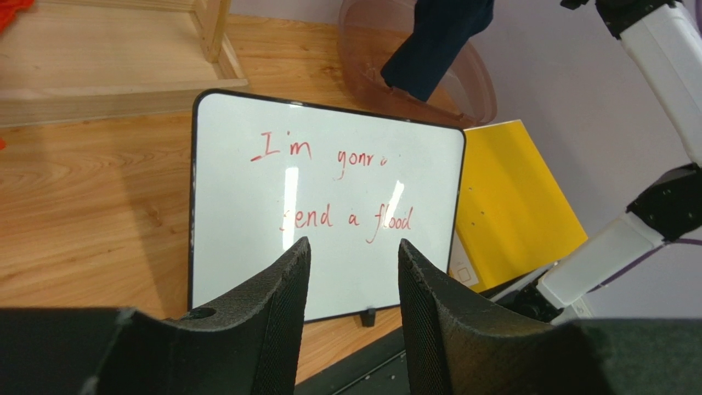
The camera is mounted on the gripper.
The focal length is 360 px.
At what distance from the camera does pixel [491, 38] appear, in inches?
35.8 inches
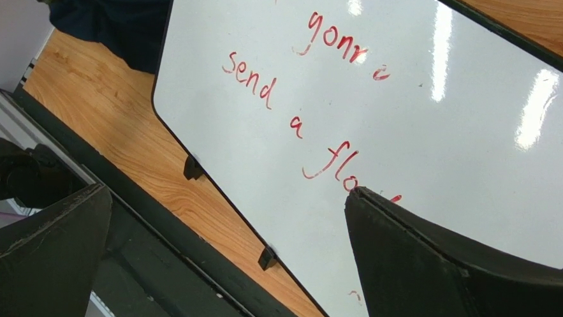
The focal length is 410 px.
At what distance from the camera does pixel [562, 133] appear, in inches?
9.7 inches
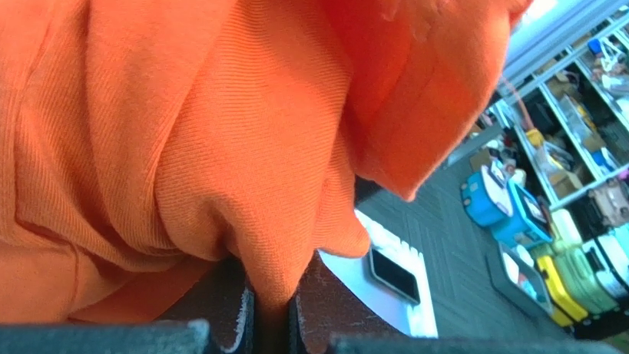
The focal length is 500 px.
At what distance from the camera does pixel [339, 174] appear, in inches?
4.6 inches
